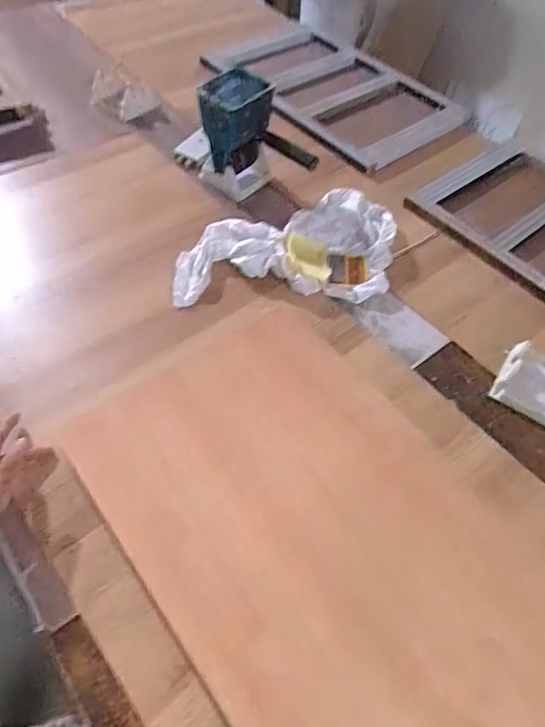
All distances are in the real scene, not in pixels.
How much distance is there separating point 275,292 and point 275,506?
36.6 centimetres

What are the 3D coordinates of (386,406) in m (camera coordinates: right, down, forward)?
(0.152, 0.057, 0.646)

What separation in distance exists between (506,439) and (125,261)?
2.152 feet

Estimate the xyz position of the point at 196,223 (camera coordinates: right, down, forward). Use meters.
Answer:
(-0.137, -0.252, 0.874)

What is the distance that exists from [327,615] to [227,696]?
122 millimetres

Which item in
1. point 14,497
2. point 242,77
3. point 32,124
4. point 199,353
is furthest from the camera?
point 32,124

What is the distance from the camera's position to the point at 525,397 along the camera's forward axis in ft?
2.28

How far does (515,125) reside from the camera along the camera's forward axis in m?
1.99

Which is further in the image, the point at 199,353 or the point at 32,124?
the point at 32,124

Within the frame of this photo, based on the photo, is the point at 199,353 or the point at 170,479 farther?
the point at 199,353

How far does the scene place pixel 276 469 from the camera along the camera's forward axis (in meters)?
0.59

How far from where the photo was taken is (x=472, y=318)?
2.620 feet

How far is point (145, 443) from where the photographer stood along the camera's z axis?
0.63 m

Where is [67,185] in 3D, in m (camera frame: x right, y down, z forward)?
(-0.389, -0.337, 0.922)

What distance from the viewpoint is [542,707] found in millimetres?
473

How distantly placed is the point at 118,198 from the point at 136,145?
6.31 inches

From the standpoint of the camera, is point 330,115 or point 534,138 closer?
point 330,115

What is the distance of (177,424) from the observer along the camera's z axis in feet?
2.13

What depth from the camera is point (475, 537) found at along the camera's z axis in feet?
1.86

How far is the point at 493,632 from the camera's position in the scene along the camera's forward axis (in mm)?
508

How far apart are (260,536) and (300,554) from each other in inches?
1.92

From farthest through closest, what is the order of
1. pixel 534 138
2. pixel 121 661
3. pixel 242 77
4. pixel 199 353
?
pixel 534 138 → pixel 242 77 → pixel 199 353 → pixel 121 661

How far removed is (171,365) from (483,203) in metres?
0.66
